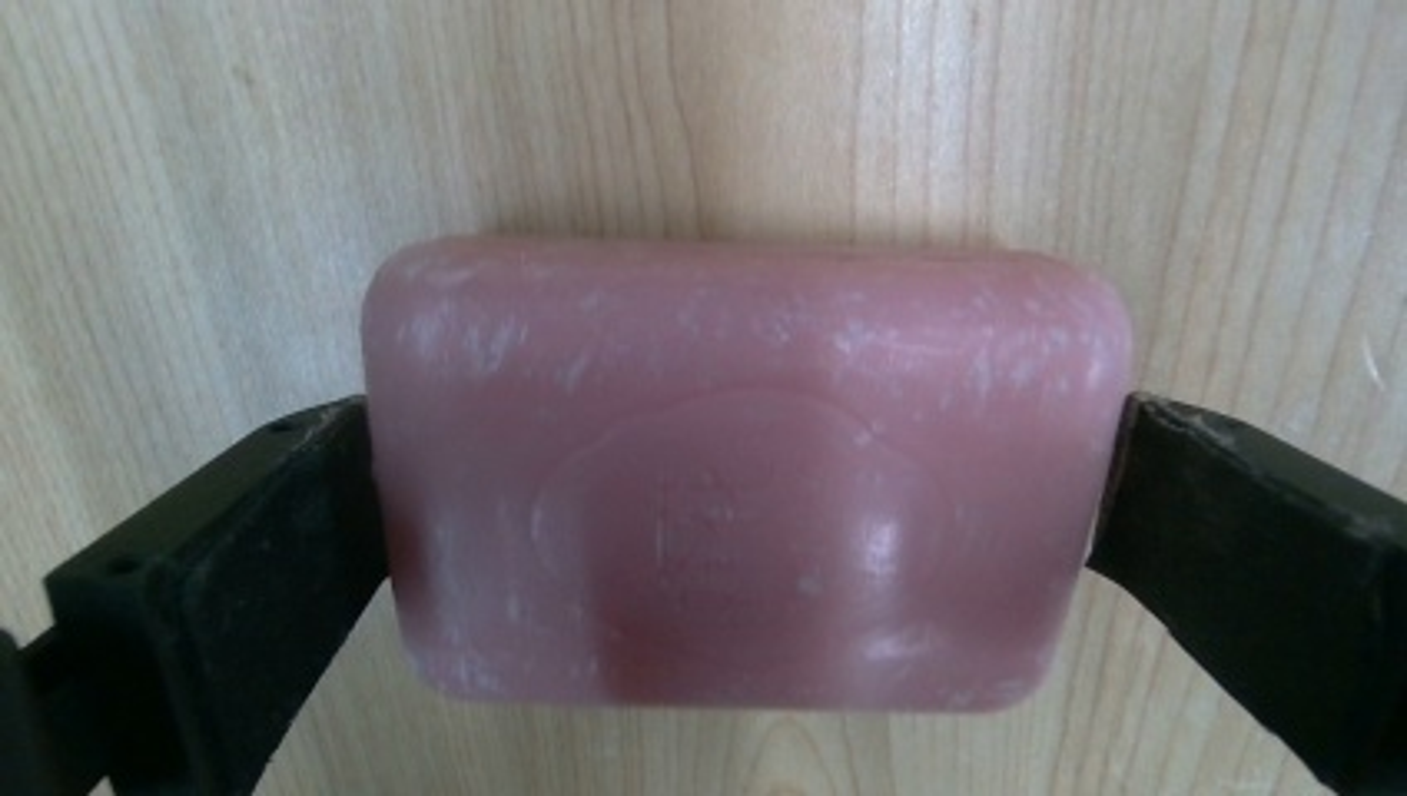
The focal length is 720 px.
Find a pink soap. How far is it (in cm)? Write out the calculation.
Position in the image: (744, 452)
Edge pixels: (376, 467), (1100, 483)
Size in the image = sqrt((1100 - 376)^2 + (483 - 467)^2) = 724 px
Real size: about 7.1 cm
Distance = focal length * real size / size in the image = 720 * 7.1 / 724 = 7.1 cm
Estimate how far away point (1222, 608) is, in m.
0.07
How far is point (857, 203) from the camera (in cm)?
9.0
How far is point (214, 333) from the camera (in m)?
0.10
